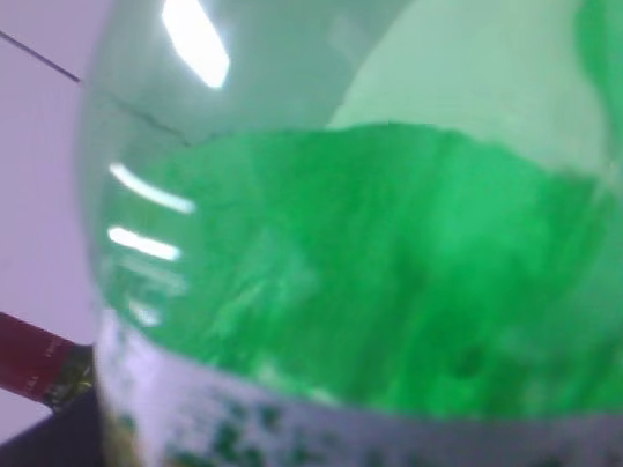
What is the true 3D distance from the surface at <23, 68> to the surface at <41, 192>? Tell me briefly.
Just about 8.1 centimetres.
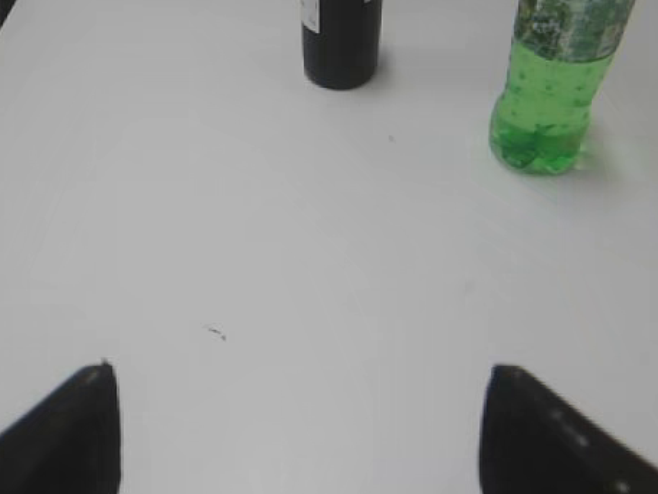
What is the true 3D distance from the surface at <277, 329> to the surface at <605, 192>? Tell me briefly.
Just about 23.4 centimetres.
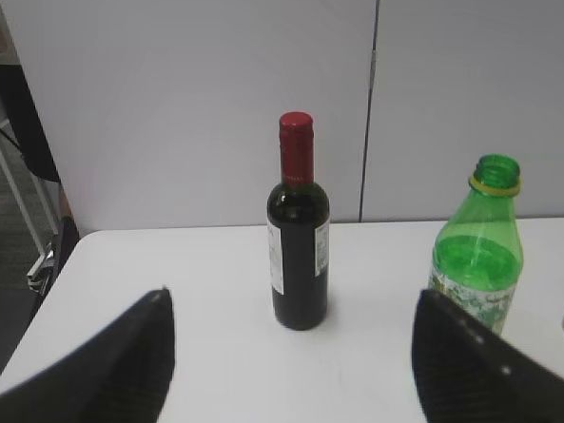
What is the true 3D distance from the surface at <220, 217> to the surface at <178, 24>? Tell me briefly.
Just about 24.4 centimetres.
